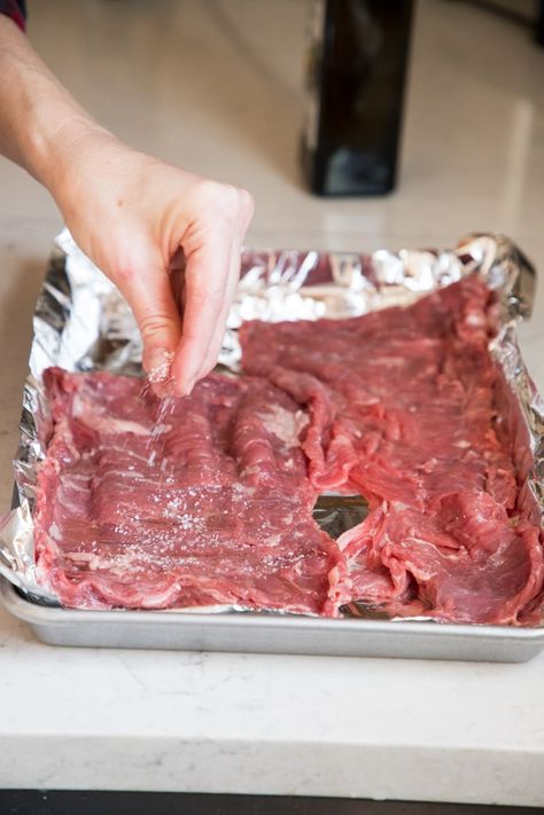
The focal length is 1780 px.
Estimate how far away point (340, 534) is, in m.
0.85
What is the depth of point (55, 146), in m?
0.87
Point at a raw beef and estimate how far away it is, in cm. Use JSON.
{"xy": [180, 500], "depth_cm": 85.1}
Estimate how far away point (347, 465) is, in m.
0.89
